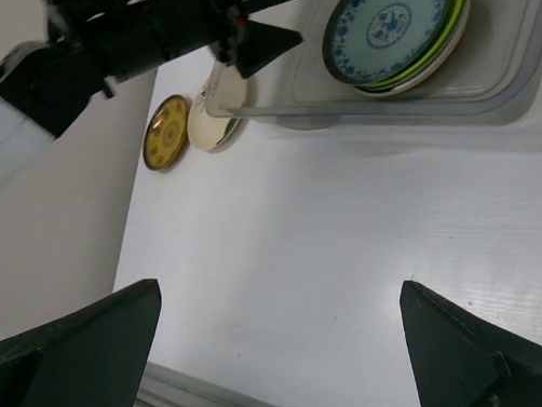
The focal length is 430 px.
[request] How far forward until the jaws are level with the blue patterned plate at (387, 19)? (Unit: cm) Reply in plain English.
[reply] Moving straight along its axis, the tool tip reaches the level of the blue patterned plate at (387, 19) after 38.7 centimetres.
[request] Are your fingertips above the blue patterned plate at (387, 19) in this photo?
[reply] Nope.
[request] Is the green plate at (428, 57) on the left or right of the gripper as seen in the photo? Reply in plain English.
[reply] With respect to the fingers, the green plate at (428, 57) is located on the right.
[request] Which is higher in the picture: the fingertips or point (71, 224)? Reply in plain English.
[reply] Point (71, 224) is higher in the picture.
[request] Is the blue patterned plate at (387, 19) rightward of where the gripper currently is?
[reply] Yep
